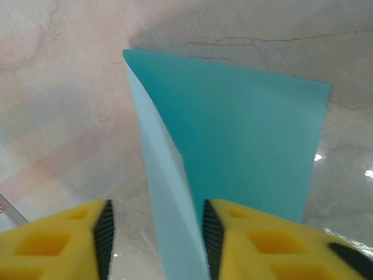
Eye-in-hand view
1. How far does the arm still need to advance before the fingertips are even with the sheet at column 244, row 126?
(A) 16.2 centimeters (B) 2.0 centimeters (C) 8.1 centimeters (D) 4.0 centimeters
(D)
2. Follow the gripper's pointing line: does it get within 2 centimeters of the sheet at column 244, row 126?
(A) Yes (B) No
(B)
